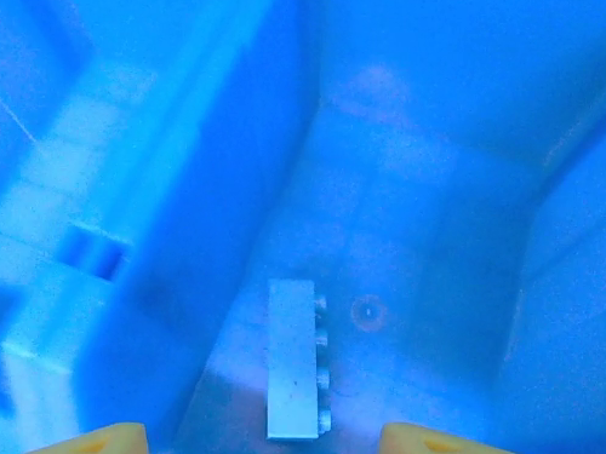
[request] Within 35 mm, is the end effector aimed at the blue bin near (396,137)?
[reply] no
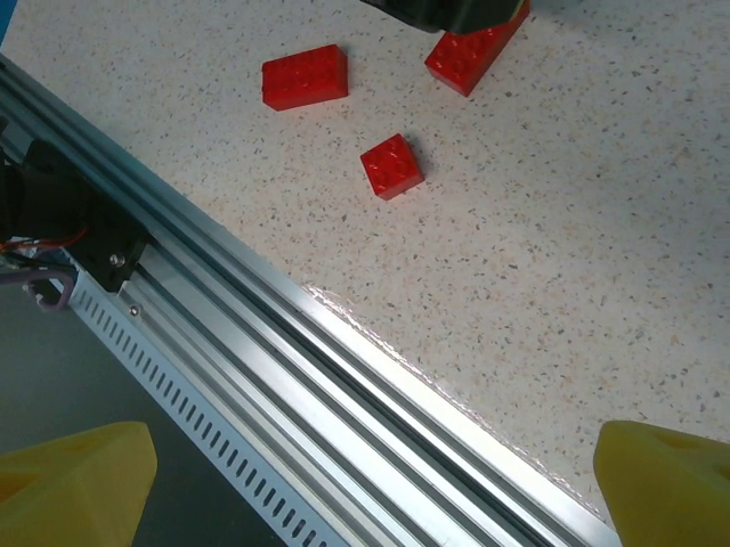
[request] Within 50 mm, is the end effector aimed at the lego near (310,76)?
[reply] no
